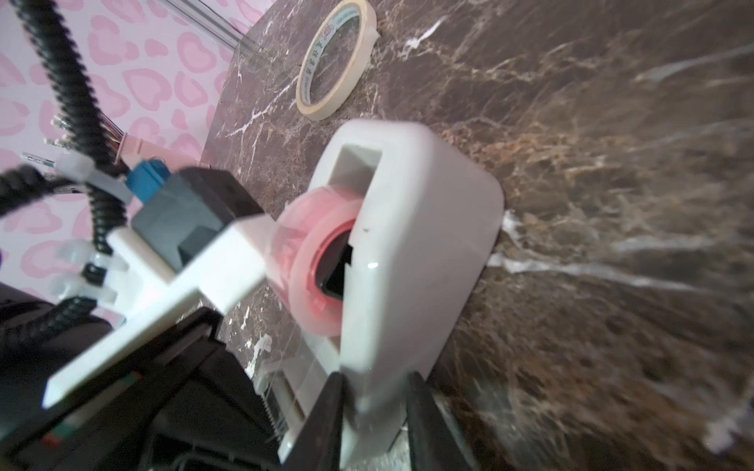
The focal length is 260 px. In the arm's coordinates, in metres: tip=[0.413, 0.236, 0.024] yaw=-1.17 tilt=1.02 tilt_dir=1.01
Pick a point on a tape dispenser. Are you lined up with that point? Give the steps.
Tape dispenser: at (408, 245)
Going straight down, the gripper lands at: (375, 386)
Error right in the picture ≈ 0.030 m
Error up in the picture ≈ 0.040 m
Picture right, in the arm's axes = (cos(yaw), sin(yaw)) = (cos(-1.17), sin(-1.17)) = (0.390, -0.921)
Picture up, in the arm's axes = (-sin(yaw), cos(yaw)) = (0.921, 0.390)
Move = error right * picture right + error up * picture up = 0.030 * (0.390, -0.921) + 0.040 * (0.921, 0.390) = (0.049, -0.012) m
Target = tip + move = (0.413, 0.236) + (0.049, -0.012) = (0.462, 0.224) m
Distance to move = sqrt(0.049^2 + (-0.012)^2) = 0.050 m
Lined up (within 0.02 m)? 0.050 >= 0.02, so no
